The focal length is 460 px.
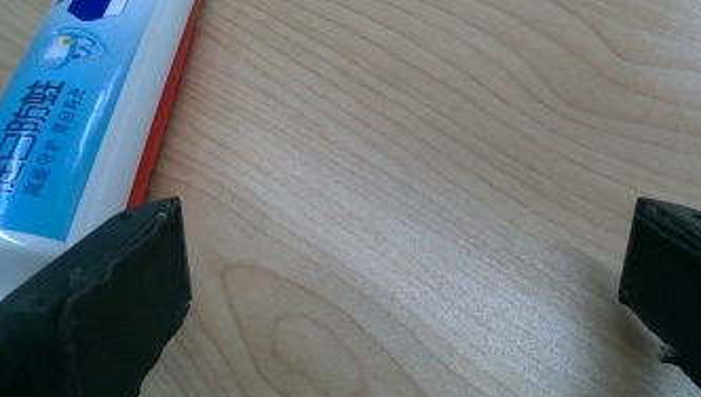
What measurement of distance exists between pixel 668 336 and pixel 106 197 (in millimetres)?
115

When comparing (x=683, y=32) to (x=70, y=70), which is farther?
(x=683, y=32)

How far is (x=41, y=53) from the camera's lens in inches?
4.54

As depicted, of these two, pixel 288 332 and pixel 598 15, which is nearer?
pixel 288 332

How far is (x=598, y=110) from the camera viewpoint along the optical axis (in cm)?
12.6

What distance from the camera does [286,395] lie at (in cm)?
10.3

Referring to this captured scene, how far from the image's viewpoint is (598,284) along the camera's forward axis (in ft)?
0.342

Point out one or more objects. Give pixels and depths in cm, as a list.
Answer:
- tube (74,112): 10.7 cm

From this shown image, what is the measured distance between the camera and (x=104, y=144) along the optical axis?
0.355ft

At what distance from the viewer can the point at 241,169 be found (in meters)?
0.134

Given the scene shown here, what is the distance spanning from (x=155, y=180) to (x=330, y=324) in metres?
0.069

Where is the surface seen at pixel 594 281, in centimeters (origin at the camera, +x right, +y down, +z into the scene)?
(5.6, 1.9, 10.5)

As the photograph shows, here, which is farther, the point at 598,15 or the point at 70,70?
the point at 598,15

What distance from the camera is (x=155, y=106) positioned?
12.7 cm

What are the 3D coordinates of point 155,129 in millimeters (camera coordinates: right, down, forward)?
(-54, -19, 127)

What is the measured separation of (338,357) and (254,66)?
0.098 meters

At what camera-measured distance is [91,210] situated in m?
0.101

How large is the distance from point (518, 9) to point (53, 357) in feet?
0.507
